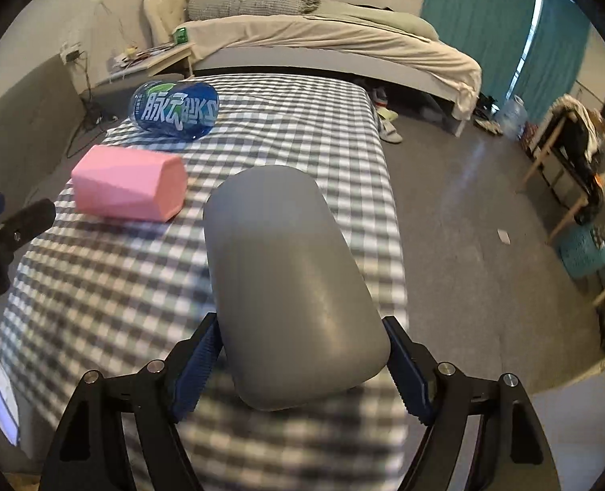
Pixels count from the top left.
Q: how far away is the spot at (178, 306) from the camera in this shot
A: 14.3 cm
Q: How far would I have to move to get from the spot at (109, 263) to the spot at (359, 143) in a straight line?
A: 27.5 cm
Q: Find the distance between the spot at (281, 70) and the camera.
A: 135.5 cm
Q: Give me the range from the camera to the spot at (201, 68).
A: 119.5 cm
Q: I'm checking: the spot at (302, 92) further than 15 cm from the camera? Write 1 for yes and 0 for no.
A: 1
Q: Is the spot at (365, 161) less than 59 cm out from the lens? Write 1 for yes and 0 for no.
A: 1
